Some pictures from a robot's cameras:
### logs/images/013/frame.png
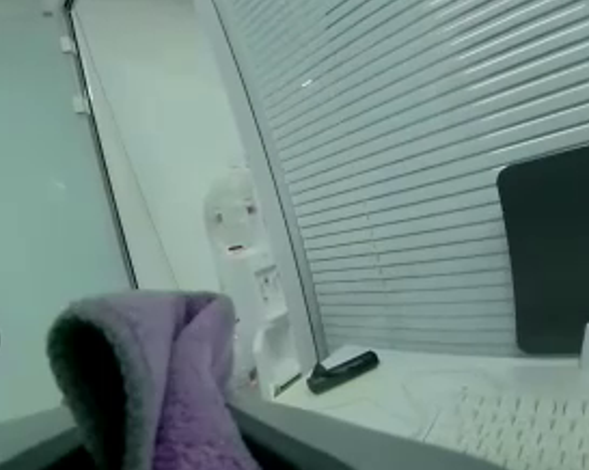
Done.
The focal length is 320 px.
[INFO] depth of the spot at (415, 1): 453 millimeters
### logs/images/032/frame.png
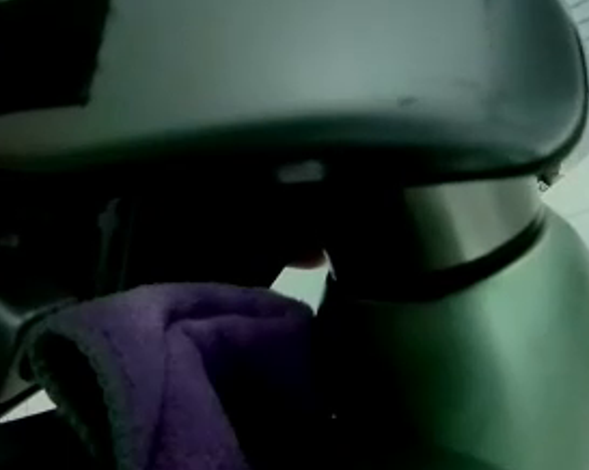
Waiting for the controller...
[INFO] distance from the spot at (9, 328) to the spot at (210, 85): 89 millimeters
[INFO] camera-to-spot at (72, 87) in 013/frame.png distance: 1209 millimeters
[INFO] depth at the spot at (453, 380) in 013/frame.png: 442 millimeters
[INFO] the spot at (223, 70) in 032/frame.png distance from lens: 37 millimeters
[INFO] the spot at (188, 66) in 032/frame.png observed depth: 36 millimeters
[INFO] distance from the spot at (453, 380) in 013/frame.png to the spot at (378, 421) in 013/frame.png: 127 millimeters
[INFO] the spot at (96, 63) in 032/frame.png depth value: 35 millimeters
